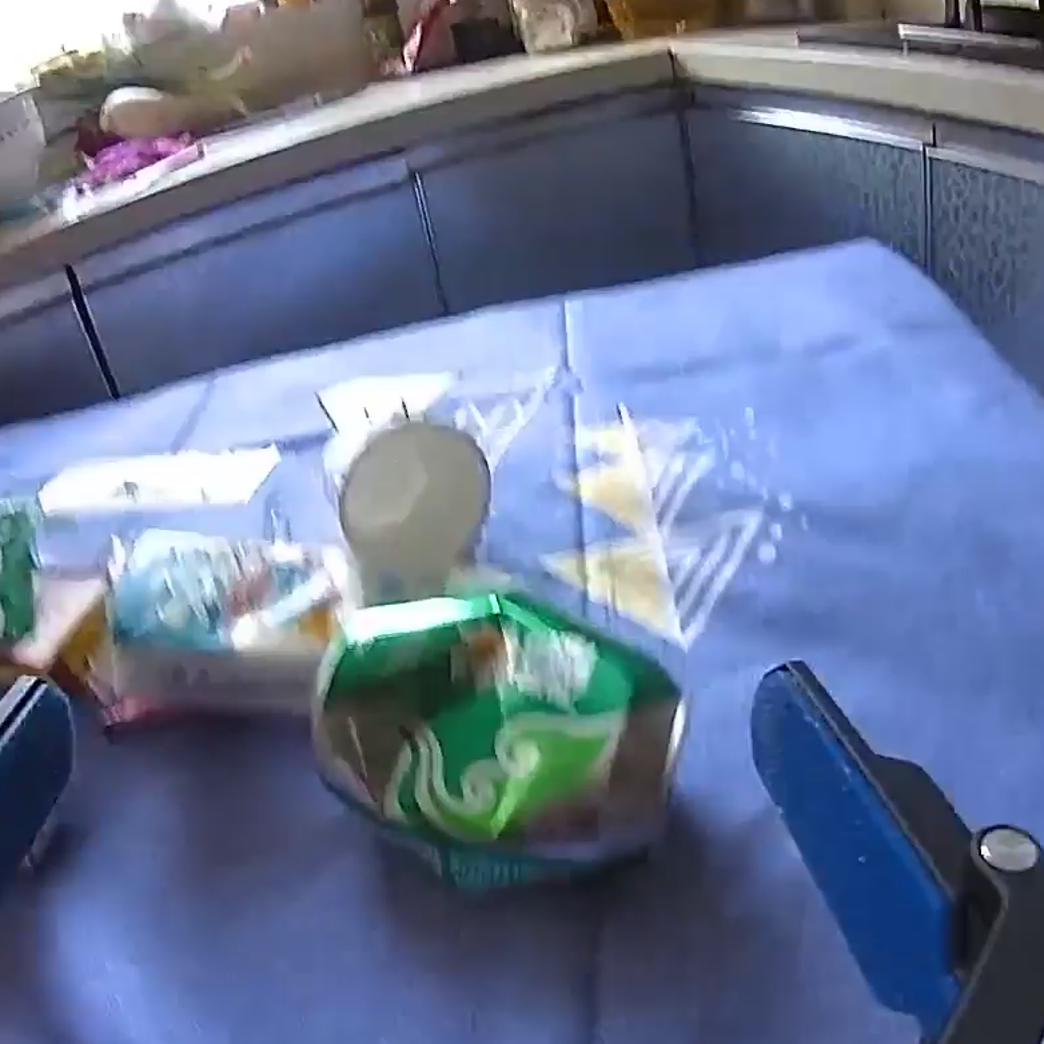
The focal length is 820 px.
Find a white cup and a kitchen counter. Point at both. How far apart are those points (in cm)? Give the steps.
White cup: pixel (413, 509), depth ≈ 35.2 cm
Kitchen counter: pixel (533, 96), depth ≈ 87.5 cm
Difference in the image plane ≈ 45.7 cm
Depth difference = 87.5 − 35.2 = 52.3 cm
Straight-line distance = √(difference in the image plane² + depth difference²) = √(45.7² + 52.3²) = 69.5 cm
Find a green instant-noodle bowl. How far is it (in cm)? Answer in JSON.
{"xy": [499, 729], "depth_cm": 21.4}
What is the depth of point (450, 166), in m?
0.883
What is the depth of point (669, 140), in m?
0.964
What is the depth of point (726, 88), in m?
0.836
